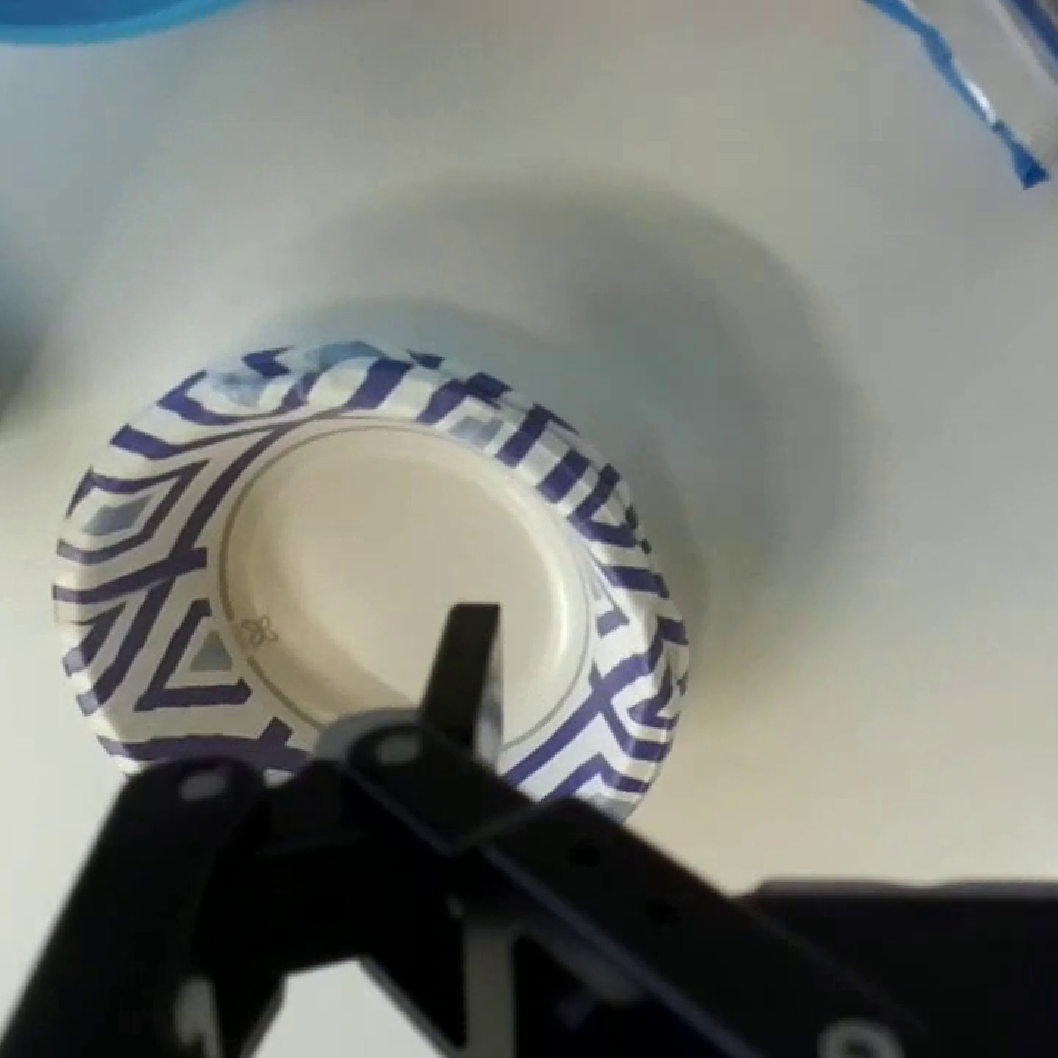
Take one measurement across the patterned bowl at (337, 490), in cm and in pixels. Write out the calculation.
Actual size ~ 13.8 cm
Edges: (60, 537), (667, 596)
Apparent size = sqrt((667 - 60)**2 + (596 - 537)**2) = 610 px
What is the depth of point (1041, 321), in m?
0.24
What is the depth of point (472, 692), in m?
0.13
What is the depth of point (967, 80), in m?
0.21
